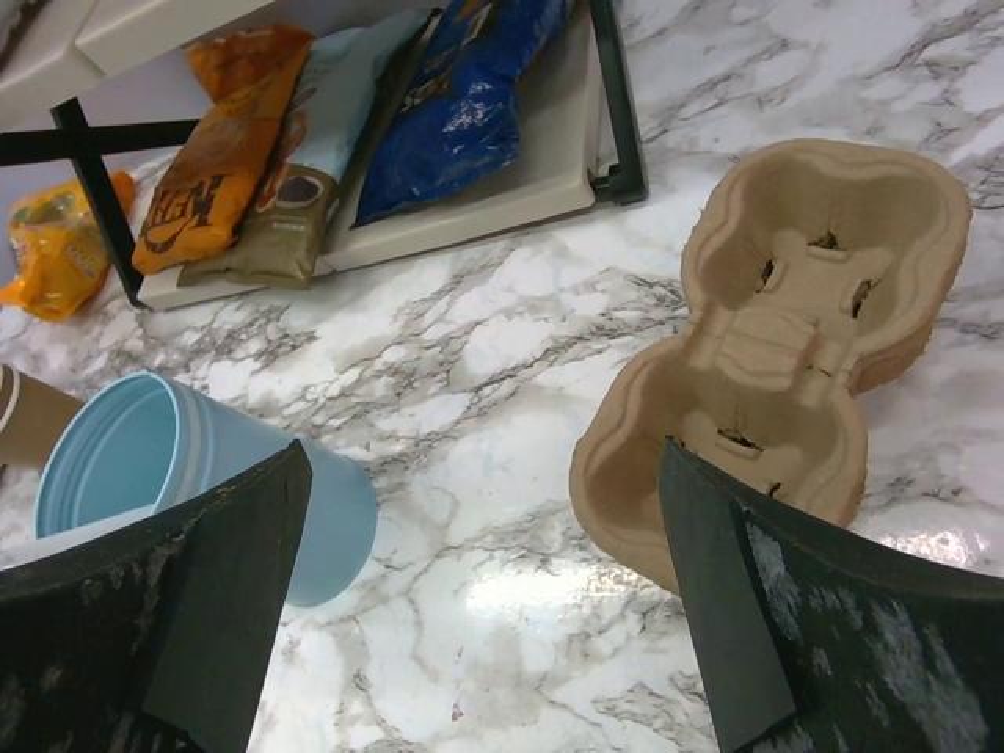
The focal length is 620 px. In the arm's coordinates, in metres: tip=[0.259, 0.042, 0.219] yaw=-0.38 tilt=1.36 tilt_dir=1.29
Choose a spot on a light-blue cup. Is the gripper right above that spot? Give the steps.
Light-blue cup: pixel (151, 443)
Spot straight below the gripper: (626, 551)
Offset right in the picture ≈ -0.268 m
Offset up in the picture ≈ 0.080 m
Picture right, in the arm's axes = (cos(yaw), sin(yaw)) = (cos(-0.38), sin(-0.38)) = (0.929, -0.371)
Picture up, in the arm's axes = (-sin(yaw), cos(yaw)) = (0.371, 0.929)
Move = offset right · picture right + offset up · picture up = -0.268 · (0.929, -0.371) + 0.080 · (0.371, 0.929) = (-0.219, 0.174) m
New position = tip + move = (0.259, 0.042) + (-0.219, 0.174) = (0.040, 0.216) m
Length of the move = √((-0.219)² + 0.174²) = 0.280 m
Lined up (within 0.02 m)? 0.280 ≥ 0.02, so no
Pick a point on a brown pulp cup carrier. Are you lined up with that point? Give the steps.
Brown pulp cup carrier: pixel (824, 251)
Spot straight below the gripper: (626, 551)
Offset right in the picture ≈ 0.105 m
Offset up in the picture ≈ 0.141 m
Picture right, in the arm's axes = (cos(yaw), sin(yaw)) = (cos(-0.38), sin(-0.38)) = (0.929, -0.371)
Picture up, in the arm's axes = (-sin(yaw), cos(yaw)) = (0.371, 0.929)
Move = offset right · picture right + offset up · picture up = 0.105 · (0.929, -0.371) + 0.141 · (0.371, 0.929) = (0.150, 0.092) m
New position = tip + move = (0.259, 0.042) + (0.150, 0.092) = (0.409, 0.134) m
Length of the move = √(0.150² + 0.092²) = 0.176 m
Lined up (within 0.02 m)? 0.176 ≥ 0.02, so no
